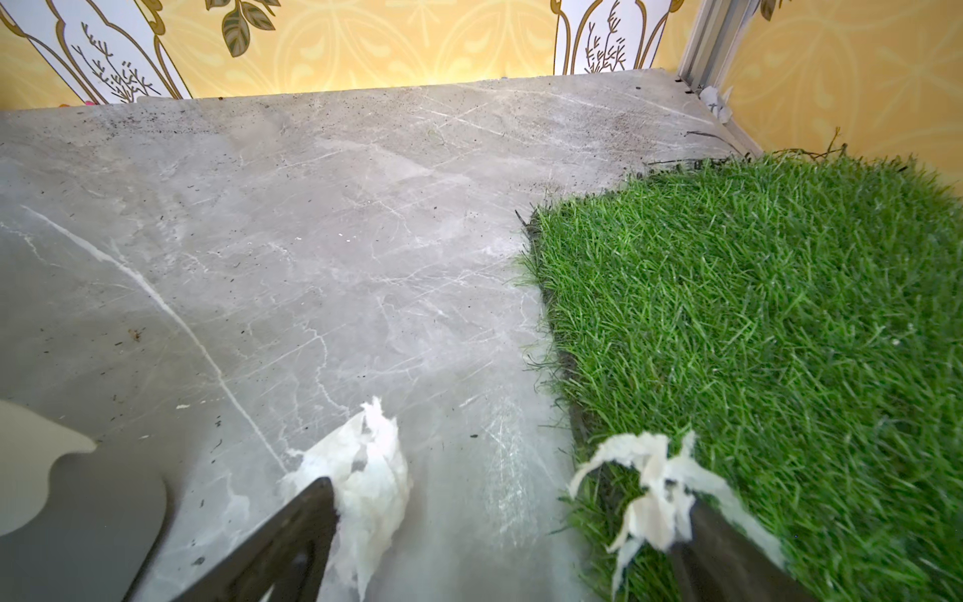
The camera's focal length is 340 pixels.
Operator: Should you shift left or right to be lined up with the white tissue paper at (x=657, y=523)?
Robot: Right.
